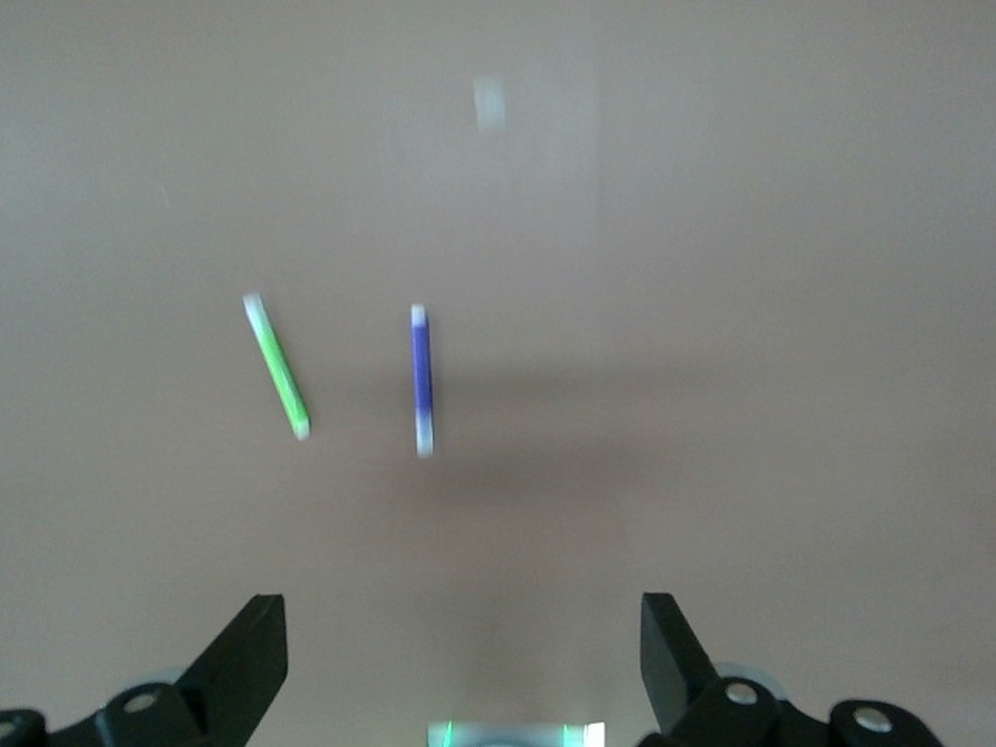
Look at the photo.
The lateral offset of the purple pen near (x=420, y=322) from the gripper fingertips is 7 centimetres to the left.
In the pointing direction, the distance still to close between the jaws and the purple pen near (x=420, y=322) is 40 centimetres.
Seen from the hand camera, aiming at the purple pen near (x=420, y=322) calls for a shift up.
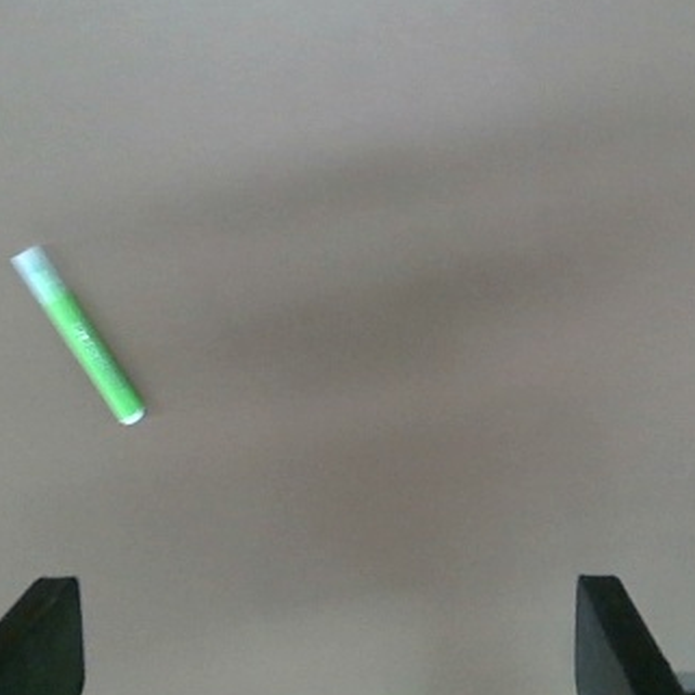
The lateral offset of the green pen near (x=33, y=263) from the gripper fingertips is 21 centimetres to the left.
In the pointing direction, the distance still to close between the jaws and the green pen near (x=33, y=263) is 37 centimetres.
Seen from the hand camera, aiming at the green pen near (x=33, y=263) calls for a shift up.
